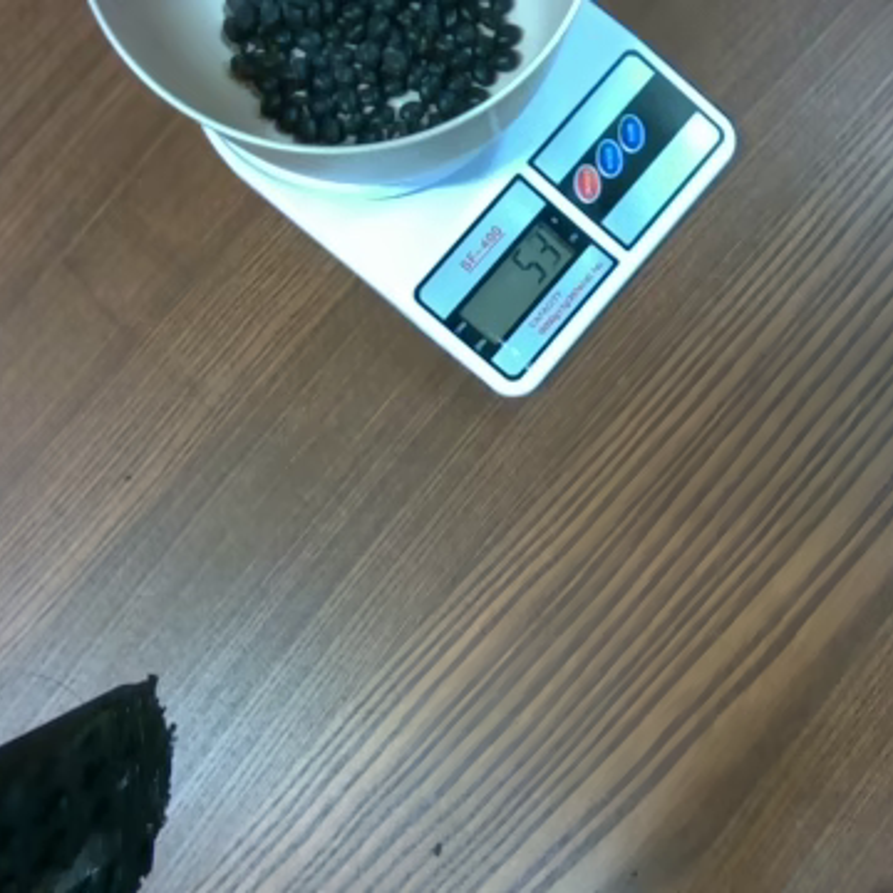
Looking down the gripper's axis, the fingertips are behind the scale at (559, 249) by 10 in.
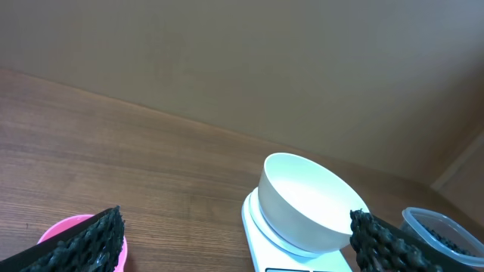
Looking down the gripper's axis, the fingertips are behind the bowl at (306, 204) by 10 in.
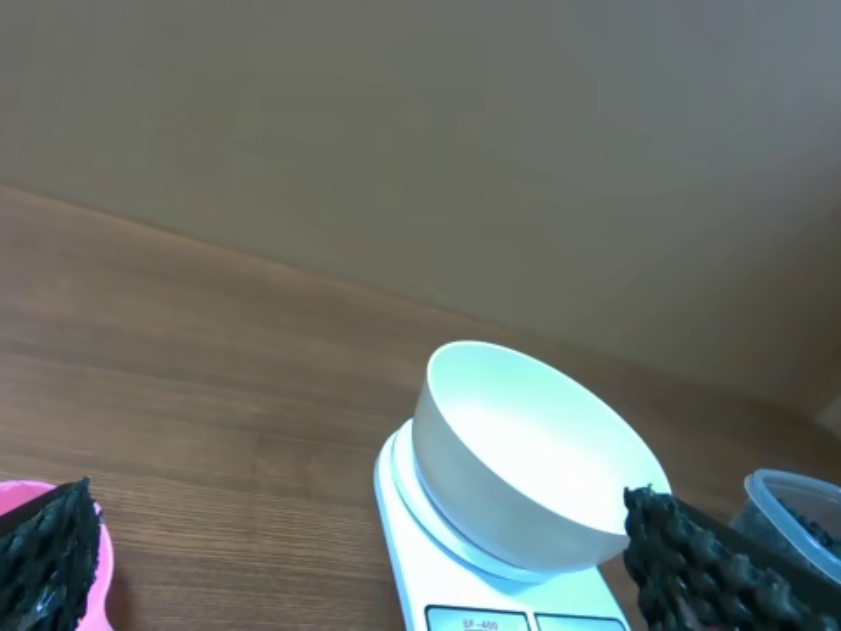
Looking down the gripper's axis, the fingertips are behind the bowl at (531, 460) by 10 in.
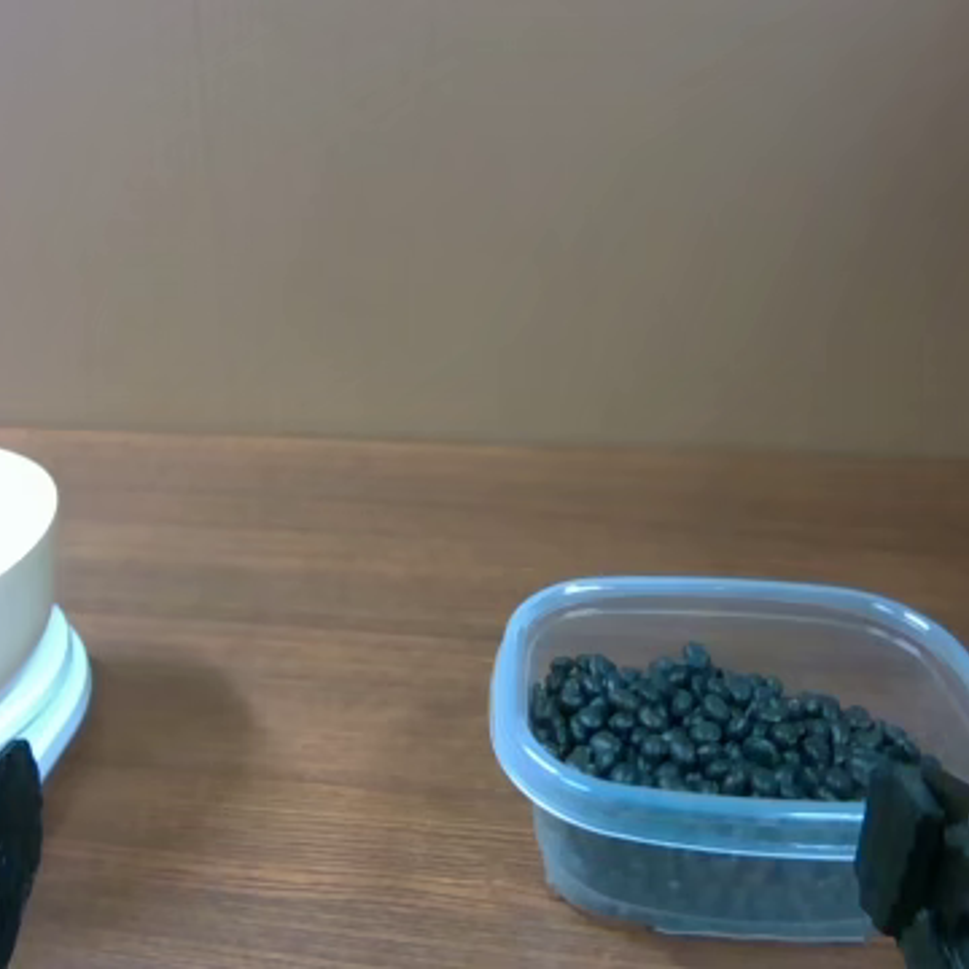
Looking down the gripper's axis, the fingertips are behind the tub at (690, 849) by 4 in.
